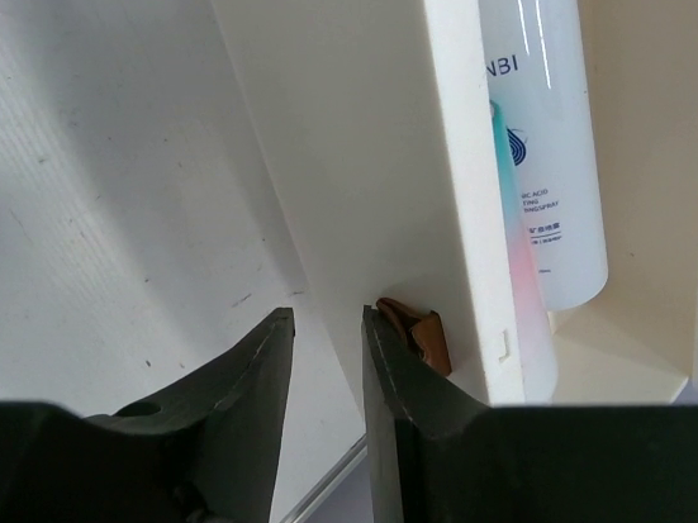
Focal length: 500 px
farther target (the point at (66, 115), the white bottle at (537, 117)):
the point at (66, 115)
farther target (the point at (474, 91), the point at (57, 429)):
the point at (474, 91)
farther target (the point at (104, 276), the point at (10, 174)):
the point at (104, 276)
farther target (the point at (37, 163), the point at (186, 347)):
the point at (186, 347)
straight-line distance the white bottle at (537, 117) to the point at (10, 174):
9.3 inches
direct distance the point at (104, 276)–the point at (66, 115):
3.3 inches
